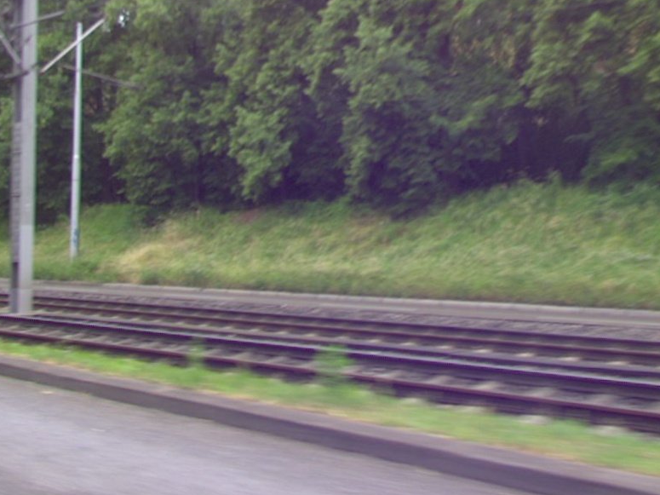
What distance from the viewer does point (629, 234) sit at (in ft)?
79.0

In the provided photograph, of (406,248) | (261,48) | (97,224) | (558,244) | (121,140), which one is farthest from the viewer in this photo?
(97,224)

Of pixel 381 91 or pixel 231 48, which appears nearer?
pixel 381 91

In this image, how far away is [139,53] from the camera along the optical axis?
131ft

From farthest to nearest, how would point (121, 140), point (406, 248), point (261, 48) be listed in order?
point (121, 140), point (261, 48), point (406, 248)

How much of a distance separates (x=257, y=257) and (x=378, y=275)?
6.19 metres

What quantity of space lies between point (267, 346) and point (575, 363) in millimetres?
4648

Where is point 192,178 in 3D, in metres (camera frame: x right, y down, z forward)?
(-6.04, -2.99, 37.82)

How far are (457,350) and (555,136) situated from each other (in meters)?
27.3

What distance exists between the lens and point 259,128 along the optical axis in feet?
105

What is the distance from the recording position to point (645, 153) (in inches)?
1024

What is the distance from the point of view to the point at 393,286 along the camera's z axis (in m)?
25.8

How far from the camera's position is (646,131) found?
26382mm

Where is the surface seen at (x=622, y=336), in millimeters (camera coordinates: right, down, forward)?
(4646, 1381, 13292)

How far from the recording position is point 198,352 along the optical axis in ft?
40.7

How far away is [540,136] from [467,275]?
16.4 meters

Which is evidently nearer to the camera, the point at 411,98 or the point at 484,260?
the point at 484,260

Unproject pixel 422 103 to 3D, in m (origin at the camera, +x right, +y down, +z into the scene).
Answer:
(3.20, -4.76, 28.67)

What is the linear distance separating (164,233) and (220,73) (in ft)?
23.2

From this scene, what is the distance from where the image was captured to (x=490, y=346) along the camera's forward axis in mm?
12177

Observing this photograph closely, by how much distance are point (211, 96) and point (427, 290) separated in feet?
51.8

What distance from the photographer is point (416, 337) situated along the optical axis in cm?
1300

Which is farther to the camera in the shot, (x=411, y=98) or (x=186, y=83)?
(x=186, y=83)
